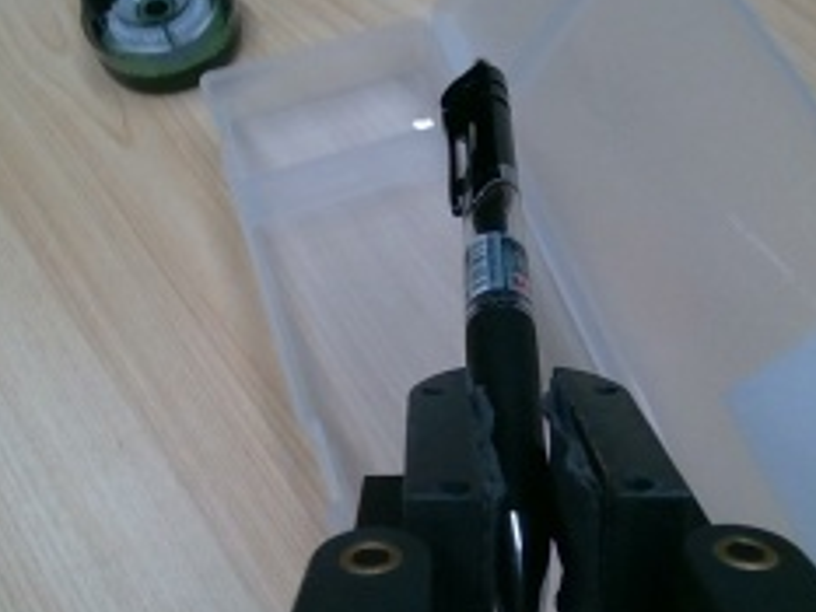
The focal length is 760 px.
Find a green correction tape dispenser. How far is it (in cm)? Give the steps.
Location: (159, 19)
Endpoints: (82, 24), (236, 24)
Size in the image = 236 - 82 = 154 px
Actual size: about 4.9 cm
Depth = focal length * actual size / size in the image = 760 * 4.9 / 154 = 24.2 cm
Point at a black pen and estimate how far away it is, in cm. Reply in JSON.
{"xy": [527, 487], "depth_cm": 9.5}
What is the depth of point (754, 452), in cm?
19.9
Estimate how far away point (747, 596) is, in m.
0.064
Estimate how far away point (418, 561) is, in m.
0.069
